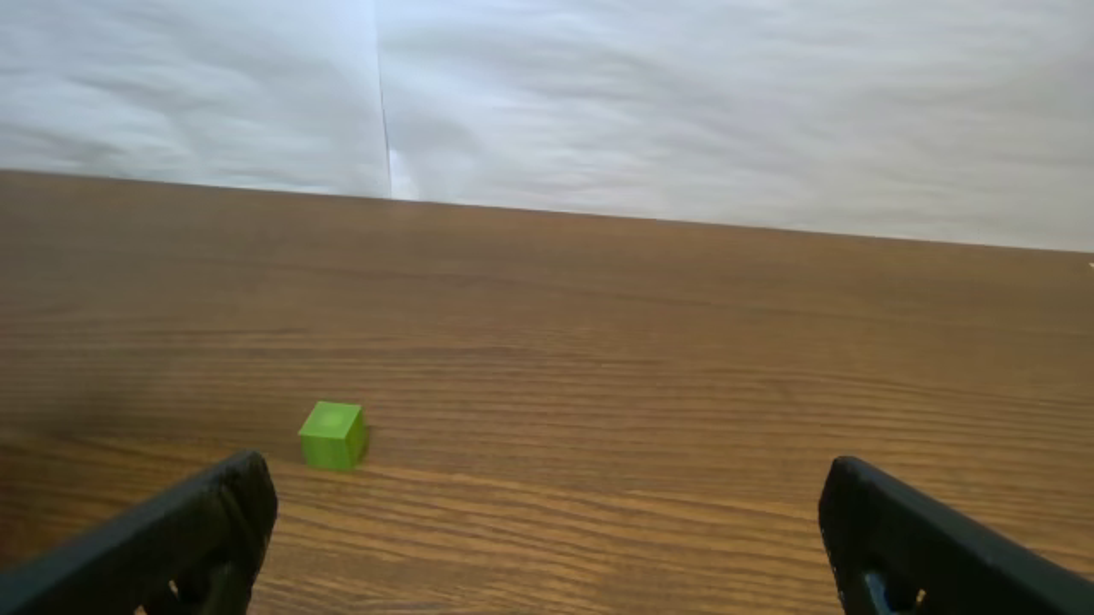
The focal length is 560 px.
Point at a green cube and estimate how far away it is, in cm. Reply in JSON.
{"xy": [332, 433], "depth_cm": 30.2}
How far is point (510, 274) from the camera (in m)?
0.513
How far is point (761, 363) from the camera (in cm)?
41.6
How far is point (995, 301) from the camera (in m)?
0.510
